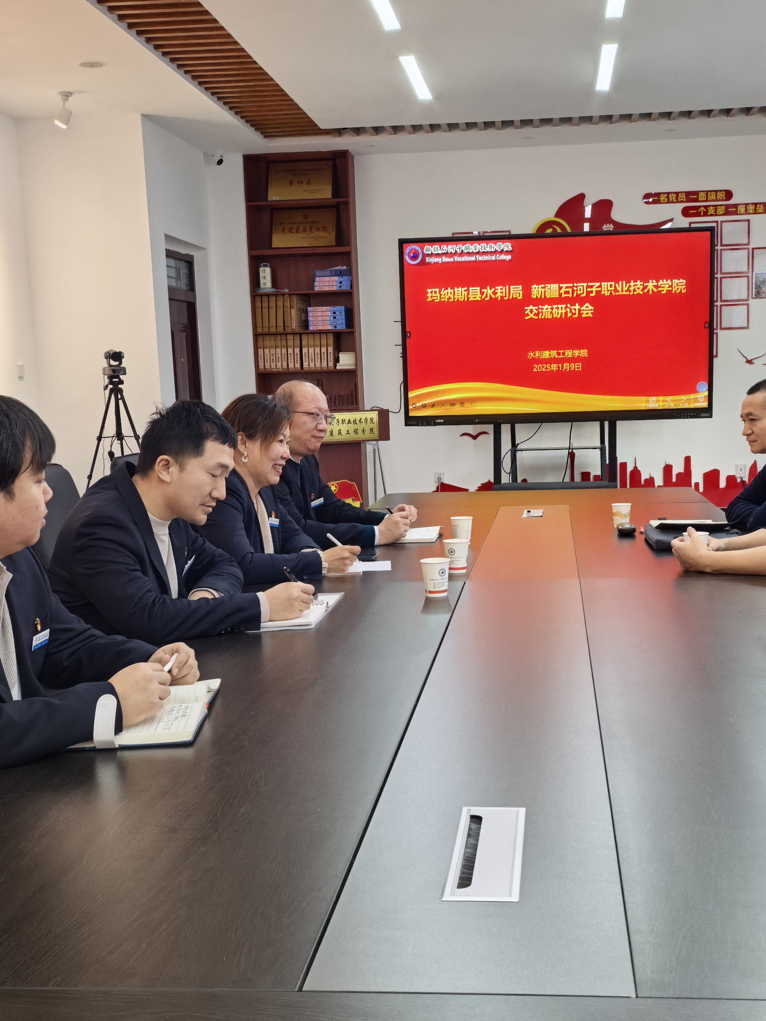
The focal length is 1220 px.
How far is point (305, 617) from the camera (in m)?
2.80
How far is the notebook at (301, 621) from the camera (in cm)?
280.8
